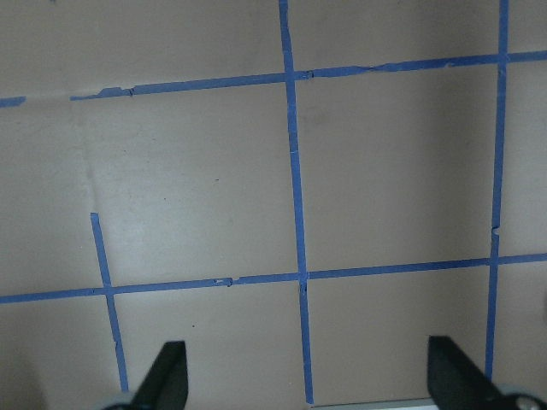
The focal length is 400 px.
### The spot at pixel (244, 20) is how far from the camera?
approximately 17.0 inches

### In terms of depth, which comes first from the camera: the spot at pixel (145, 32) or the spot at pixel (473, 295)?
the spot at pixel (145, 32)

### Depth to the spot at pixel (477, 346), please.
approximately 20.5 inches

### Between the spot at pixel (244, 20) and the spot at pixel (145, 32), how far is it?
approximately 4.3 inches

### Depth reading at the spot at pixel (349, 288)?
approximately 19.7 inches

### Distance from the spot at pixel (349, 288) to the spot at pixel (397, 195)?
approximately 5.2 inches

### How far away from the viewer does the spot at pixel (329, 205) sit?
approximately 18.8 inches

